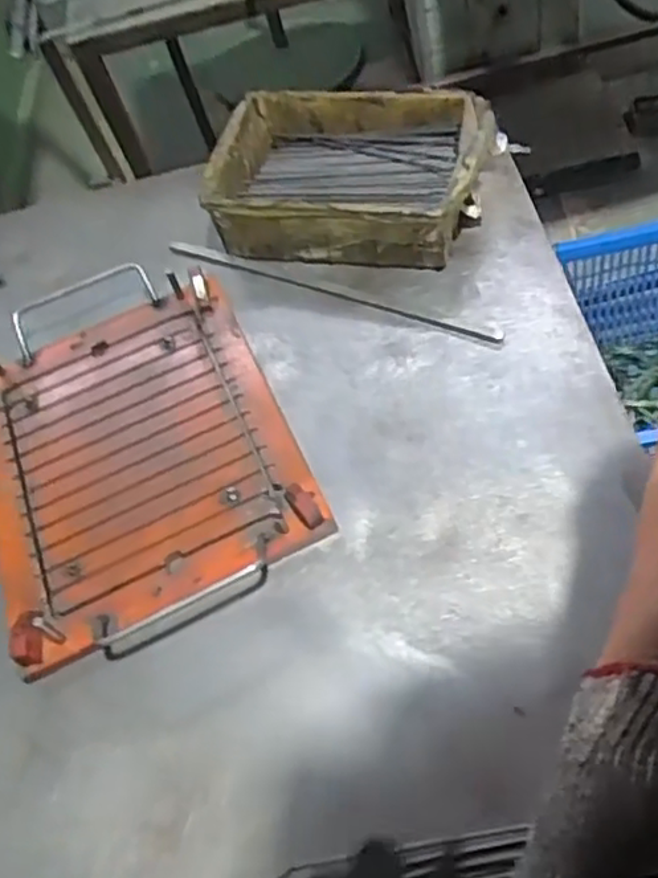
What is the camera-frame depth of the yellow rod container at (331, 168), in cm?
79.5
